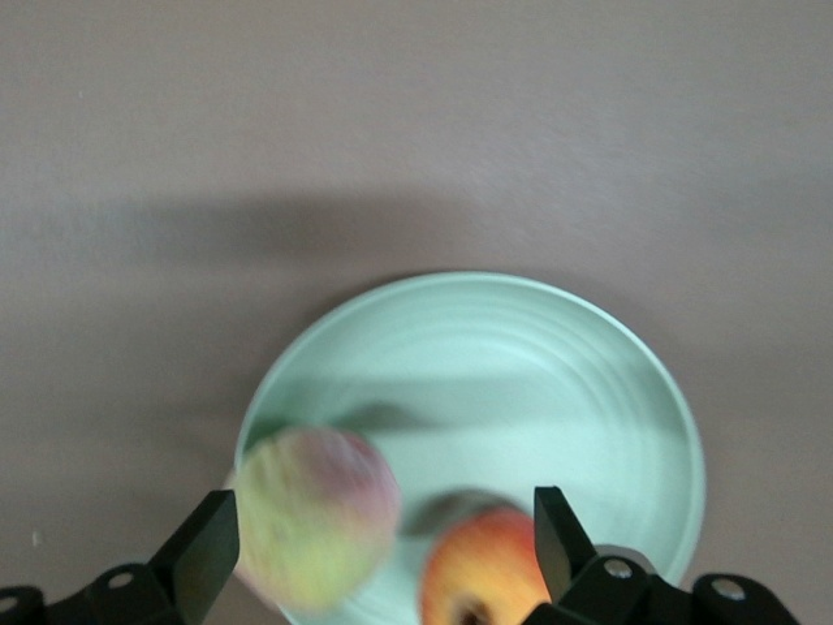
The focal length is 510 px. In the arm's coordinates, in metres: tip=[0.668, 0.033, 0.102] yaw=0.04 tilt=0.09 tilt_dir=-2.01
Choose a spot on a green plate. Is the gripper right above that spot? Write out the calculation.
Green plate: at (492, 384)
Where the gripper would land: (403, 400)
Error right in the picture: about 0.044 m
Error up in the picture: about 0.007 m
Picture right, in the arm's axes = (cos(yaw), sin(yaw)) = (cos(0.04), sin(0.04)) = (0.999, 0.040)
Picture up, in the arm's axes = (-sin(yaw), cos(yaw)) = (-0.040, 0.999)
Move = error right * picture right + error up * picture up = 0.044 * (0.999, 0.040) + 0.007 * (-0.040, 0.999) = (0.044, 0.009) m
Target = tip + move = (0.668, 0.033) + (0.044, 0.009) = (0.712, 0.042) m
Length of the move = sqrt(0.044^2 + 0.009^2) = 0.045 m
Lined up (within 0.02 m)? 0.045 >= 0.02, so no
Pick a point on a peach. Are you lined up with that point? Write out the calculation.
Peach: at (319, 500)
Where the gripper would land: (403, 400)
Error right in the picture: about -0.031 m
Error up in the picture: about -0.022 m
Picture right, in the arm's axes = (cos(yaw), sin(yaw)) = (cos(0.04), sin(0.04)) = (0.999, 0.040)
Picture up, in the arm's axes = (-sin(yaw), cos(yaw)) = (-0.040, 0.999)
Move = error right * picture right + error up * picture up = -0.031 * (0.999, 0.040) + (-0.022) * (-0.040, 0.999) = (-0.030, -0.023) m
Target = tip + move = (0.668, 0.033) + (-0.030, -0.023) = (0.638, 0.010) m
Length of the move = sqrt((-0.030)^2 + (-0.023)^2) = 0.038 m
Lined up (within 0.02 m)? 0.038 >= 0.02, so no
